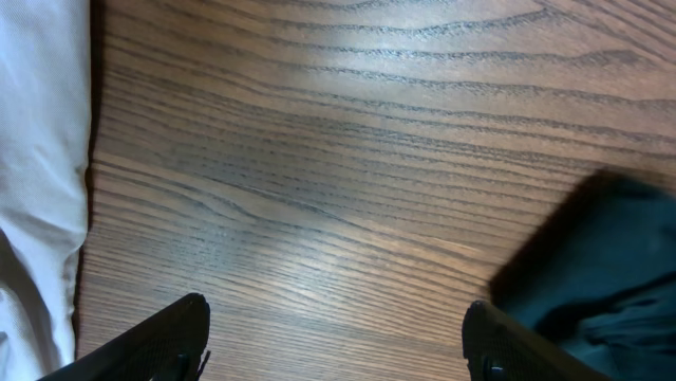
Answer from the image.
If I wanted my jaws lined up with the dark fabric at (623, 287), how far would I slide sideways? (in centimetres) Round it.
17 right
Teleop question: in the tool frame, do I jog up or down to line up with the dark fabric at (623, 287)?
down
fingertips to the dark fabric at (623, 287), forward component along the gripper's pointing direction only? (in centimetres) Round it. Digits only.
8
